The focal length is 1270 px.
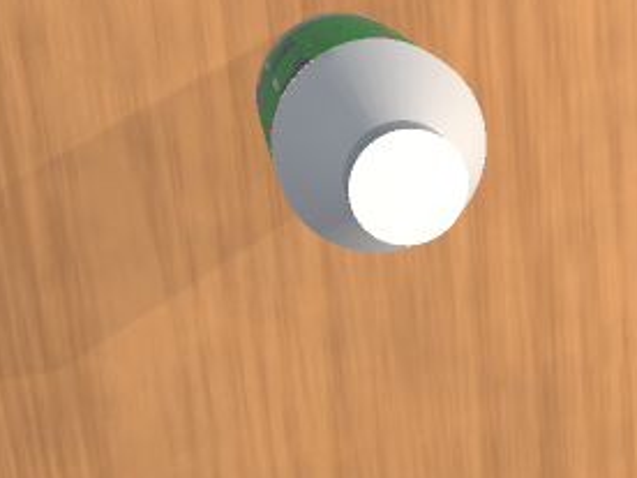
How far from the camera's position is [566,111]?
0.497 metres

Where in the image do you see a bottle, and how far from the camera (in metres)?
(368, 132), 0.334 metres

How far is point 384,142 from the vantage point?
1.058 feet

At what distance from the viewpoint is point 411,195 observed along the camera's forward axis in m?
0.327

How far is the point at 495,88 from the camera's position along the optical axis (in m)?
0.492

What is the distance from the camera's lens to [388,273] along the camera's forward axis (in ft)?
1.662
